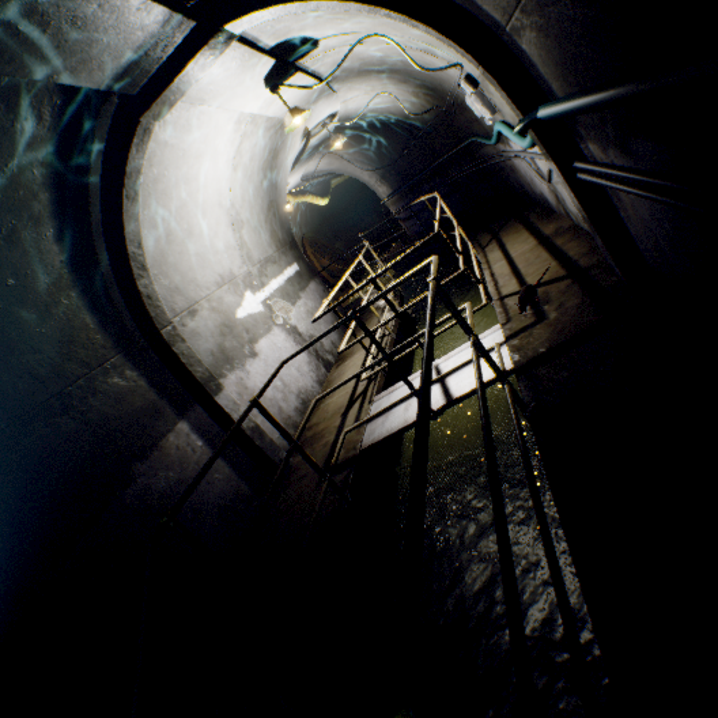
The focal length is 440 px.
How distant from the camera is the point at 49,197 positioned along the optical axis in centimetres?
363

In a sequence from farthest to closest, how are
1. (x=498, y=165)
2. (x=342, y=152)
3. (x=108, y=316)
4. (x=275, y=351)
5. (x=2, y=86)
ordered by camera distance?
(x=342, y=152)
(x=498, y=165)
(x=275, y=351)
(x=108, y=316)
(x=2, y=86)

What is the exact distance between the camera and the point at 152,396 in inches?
182

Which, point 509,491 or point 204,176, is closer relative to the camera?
point 509,491

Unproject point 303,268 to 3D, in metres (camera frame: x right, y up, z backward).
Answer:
(-1.15, 1.95, -9.33)

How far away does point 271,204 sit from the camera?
8.45m

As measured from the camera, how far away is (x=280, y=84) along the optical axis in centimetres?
540

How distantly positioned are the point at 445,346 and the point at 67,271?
19.2 feet

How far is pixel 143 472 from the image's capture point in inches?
164

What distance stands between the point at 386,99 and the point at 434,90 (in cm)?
165

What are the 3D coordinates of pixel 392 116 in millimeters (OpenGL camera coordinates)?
(815, 5804, -10101)

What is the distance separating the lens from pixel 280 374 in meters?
6.66

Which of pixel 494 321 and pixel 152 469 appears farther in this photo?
pixel 494 321

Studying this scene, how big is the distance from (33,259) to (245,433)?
2.60m

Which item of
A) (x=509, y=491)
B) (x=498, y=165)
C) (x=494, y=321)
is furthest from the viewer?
(x=498, y=165)

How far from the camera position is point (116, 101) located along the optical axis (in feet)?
12.2

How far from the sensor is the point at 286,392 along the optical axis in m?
6.55

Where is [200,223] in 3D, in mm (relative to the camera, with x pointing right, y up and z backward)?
(-2147, 1856, -6008)

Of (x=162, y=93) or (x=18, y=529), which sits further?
(x=162, y=93)

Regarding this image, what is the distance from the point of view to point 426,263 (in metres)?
3.58

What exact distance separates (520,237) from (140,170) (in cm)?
539

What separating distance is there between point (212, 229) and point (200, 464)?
342cm

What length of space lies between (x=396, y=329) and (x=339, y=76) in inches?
172
